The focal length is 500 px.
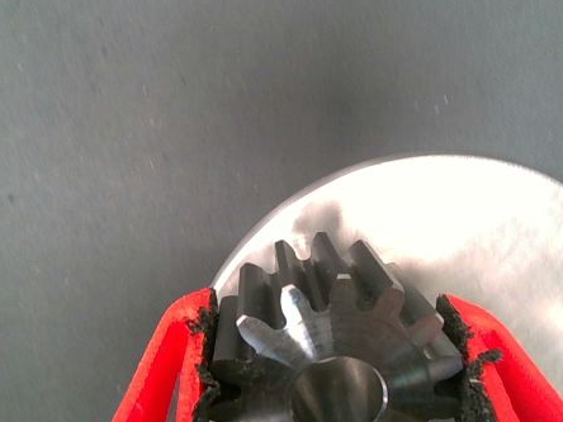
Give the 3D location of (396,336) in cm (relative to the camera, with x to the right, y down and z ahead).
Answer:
(1.8, 2.0, 8.0)

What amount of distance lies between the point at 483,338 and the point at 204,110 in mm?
79

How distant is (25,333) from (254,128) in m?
0.082

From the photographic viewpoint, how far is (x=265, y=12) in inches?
4.55

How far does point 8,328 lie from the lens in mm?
132

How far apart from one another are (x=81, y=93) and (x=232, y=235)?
0.051 meters

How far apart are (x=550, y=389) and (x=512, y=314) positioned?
0.071m

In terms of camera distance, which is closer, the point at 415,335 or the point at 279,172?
the point at 415,335

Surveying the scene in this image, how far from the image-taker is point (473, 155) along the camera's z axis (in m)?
0.131

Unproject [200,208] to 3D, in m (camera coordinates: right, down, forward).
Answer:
(-0.021, -0.001, 0.127)

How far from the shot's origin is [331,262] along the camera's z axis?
9.4 cm

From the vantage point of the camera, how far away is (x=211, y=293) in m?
0.096

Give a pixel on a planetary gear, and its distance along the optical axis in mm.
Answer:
[329,379], 79 mm

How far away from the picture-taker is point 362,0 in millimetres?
117

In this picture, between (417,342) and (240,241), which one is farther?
(240,241)

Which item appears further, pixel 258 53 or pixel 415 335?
pixel 258 53

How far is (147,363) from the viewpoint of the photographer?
77 mm

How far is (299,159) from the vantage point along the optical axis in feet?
0.413
